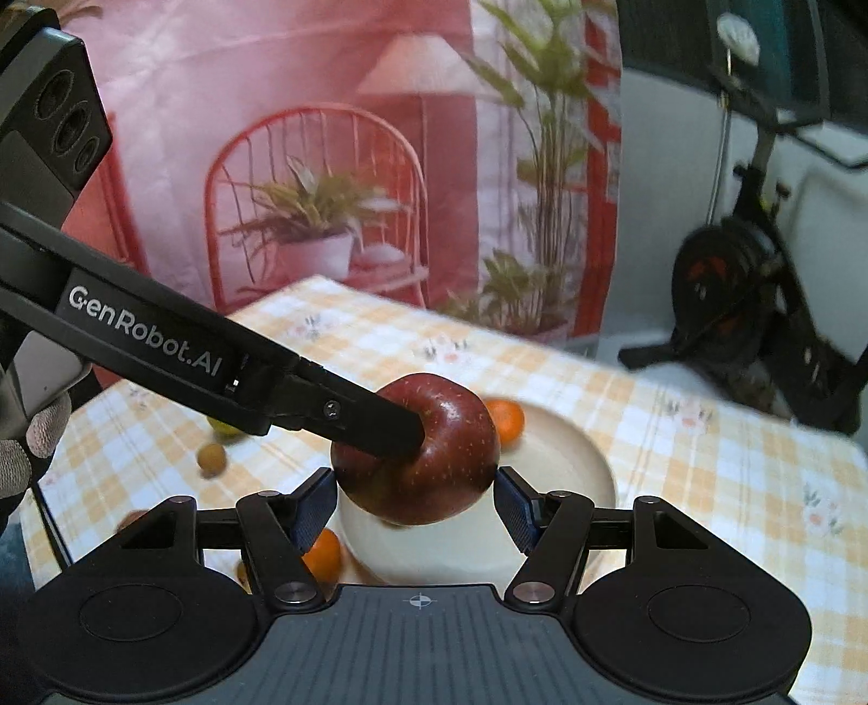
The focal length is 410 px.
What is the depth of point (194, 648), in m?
0.04
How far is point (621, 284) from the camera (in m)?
1.28
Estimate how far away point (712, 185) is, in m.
1.07
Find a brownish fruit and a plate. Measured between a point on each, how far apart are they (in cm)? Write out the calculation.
Brownish fruit: at (426, 488), depth ~ 12.6 cm
Plate: at (468, 546), depth ~ 25.2 cm
Offset across the image ~ 8.3 cm
Depth offset = 25.2 - 12.6 = 12.6 cm
Total distance = sqrt(offset across the image**2 + depth offset**2) = sqrt(8.3**2 + 12.6**2) = 15.1 cm
